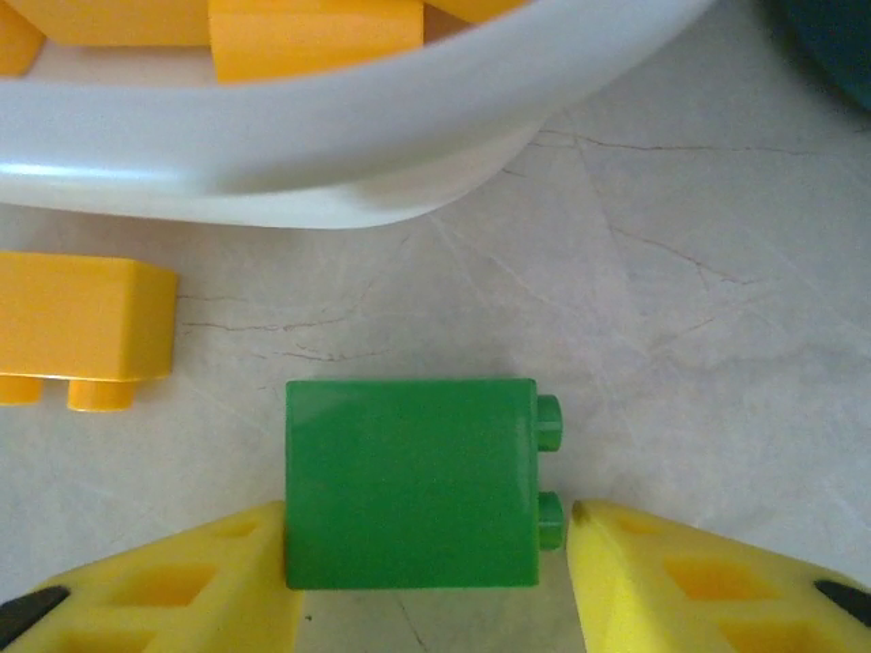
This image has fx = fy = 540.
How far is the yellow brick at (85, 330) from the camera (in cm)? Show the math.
Real size ≈ 2.4 cm
Edge pixels: (81, 410), (90, 256)
Size in the image = √((90 - 81)² + (410 - 256)²) = 154 px
Distance from the camera = focal length × real size / size in the image = 540 × 2.4 / 154 = 8.4 cm
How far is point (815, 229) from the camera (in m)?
0.10
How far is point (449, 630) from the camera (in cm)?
9.4
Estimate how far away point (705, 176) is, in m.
0.10
